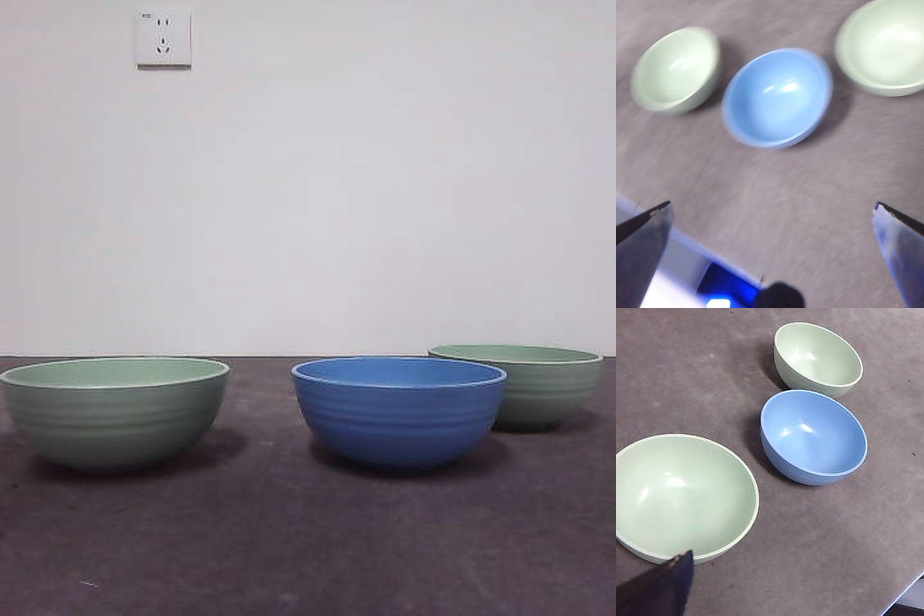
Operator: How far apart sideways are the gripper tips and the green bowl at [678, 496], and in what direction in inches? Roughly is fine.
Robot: 6 inches left
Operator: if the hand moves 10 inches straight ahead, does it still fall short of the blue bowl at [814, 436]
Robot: Yes
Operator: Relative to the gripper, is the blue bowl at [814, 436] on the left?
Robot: Yes
